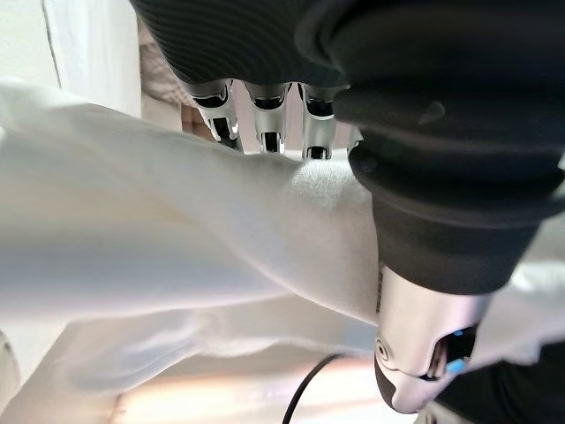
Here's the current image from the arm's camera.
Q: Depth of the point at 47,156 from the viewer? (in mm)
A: It's 113 mm away.
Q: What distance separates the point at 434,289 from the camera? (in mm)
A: Close to 76 mm.
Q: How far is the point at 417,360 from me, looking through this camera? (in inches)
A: It's roughly 3.3 in from the lens.
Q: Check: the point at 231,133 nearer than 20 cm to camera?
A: yes
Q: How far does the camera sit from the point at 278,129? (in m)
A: Estimated at 0.158 m.
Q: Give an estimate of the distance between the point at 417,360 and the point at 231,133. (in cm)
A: Just about 12.7 cm.
